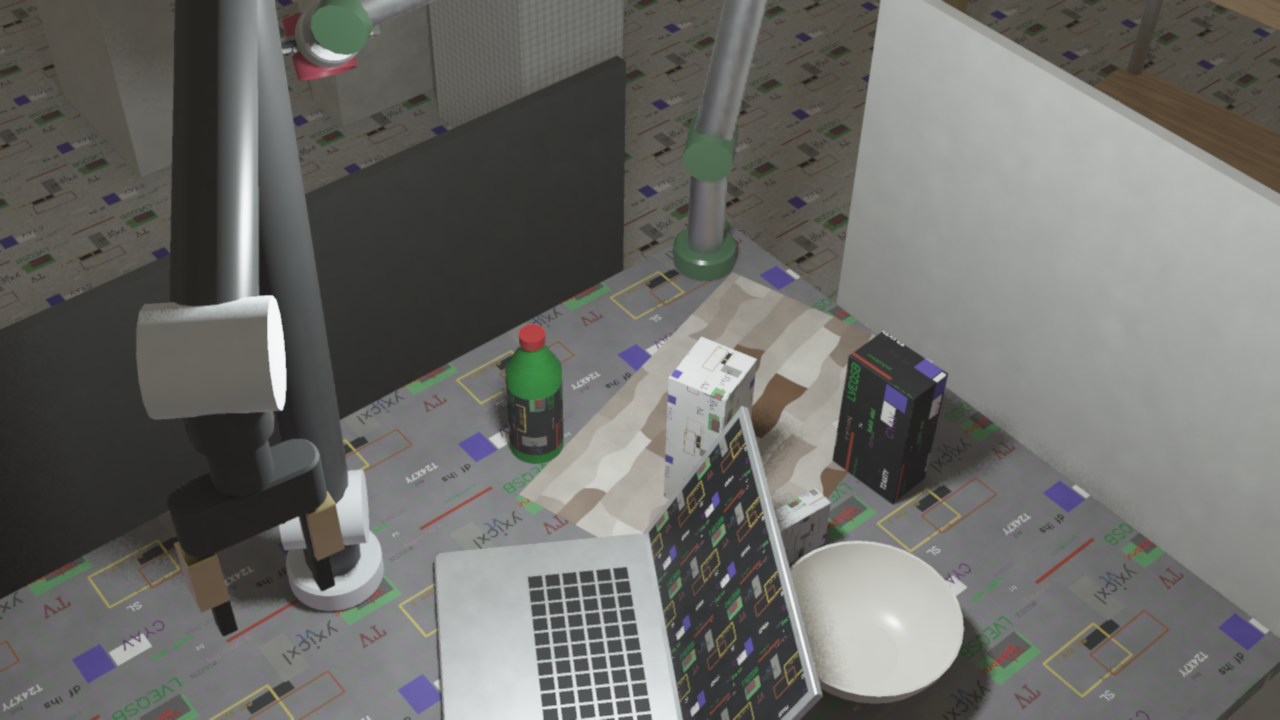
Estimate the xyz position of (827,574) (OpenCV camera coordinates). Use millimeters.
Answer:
(205, 234, 1682)

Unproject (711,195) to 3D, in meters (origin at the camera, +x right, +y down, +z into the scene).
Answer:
(0.093, -0.213, 1.993)

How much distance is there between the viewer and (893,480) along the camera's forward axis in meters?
1.78

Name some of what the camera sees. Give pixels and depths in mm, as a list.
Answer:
- box (703, 404): 1663 mm

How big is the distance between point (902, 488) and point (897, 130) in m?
0.66

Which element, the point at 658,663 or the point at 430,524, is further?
the point at 430,524

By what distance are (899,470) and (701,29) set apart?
225.9 cm

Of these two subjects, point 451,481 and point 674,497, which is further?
point 451,481

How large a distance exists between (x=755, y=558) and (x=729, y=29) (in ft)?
2.16

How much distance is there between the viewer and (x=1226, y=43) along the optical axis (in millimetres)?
3804

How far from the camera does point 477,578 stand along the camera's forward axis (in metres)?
1.70

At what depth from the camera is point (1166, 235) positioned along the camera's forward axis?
1930mm

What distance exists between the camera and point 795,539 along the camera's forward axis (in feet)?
5.61

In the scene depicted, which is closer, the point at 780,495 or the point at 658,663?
the point at 658,663

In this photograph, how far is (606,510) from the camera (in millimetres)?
1789

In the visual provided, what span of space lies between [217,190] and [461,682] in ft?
2.32

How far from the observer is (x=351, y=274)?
2091 mm

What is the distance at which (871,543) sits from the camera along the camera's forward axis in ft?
5.49
